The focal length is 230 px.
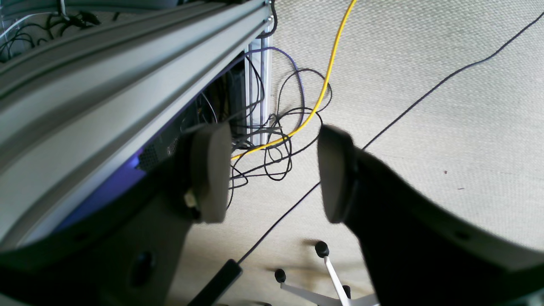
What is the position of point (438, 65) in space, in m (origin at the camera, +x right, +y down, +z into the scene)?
(0.428, -0.227, 0.598)

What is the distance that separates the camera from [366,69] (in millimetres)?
631

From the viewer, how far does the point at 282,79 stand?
68.2cm

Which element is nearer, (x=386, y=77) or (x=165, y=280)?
(x=165, y=280)

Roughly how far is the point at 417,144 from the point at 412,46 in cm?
30.3

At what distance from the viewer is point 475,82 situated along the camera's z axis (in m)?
0.60

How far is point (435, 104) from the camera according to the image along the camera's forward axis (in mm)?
652

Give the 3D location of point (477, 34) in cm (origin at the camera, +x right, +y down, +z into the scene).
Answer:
(48.8, -28.4, 54.6)

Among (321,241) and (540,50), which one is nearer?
(540,50)

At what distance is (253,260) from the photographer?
3.928 feet

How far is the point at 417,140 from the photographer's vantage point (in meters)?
0.72

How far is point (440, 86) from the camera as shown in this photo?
623 mm

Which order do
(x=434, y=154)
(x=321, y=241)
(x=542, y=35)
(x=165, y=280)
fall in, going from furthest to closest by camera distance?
(x=321, y=241)
(x=434, y=154)
(x=542, y=35)
(x=165, y=280)

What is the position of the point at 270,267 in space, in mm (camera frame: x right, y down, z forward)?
(-16, 591, 1209)

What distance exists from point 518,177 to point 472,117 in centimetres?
30.2

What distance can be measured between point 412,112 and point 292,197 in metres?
0.50

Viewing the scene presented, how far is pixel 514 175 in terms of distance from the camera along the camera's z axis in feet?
2.43

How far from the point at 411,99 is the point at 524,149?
387 mm

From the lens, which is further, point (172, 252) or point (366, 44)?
point (366, 44)

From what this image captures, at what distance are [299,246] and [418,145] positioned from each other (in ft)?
2.18

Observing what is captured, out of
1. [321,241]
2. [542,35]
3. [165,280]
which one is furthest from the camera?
[321,241]

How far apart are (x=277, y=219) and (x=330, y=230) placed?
0.23m

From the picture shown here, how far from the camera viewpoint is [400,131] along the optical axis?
2.347 feet
